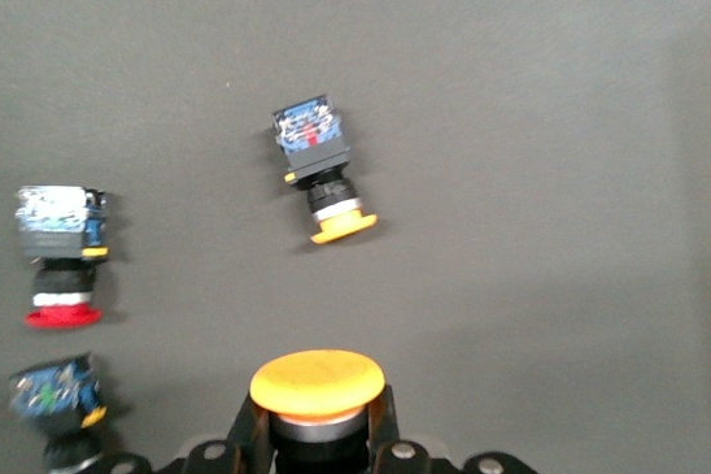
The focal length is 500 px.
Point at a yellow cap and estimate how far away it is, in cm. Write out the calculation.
Pixel: (318, 381)
Opposite edges: (251, 385), (384, 385)
Size in the image = 384 - 251 = 133 px
Real size ≈ 3.9 cm
Distance = focal length * real size / size in the image = 500 * 3.9 / 133 = 14.7 cm
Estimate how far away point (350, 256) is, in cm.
31.1
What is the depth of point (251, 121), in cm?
30.1
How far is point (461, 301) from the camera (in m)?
0.318
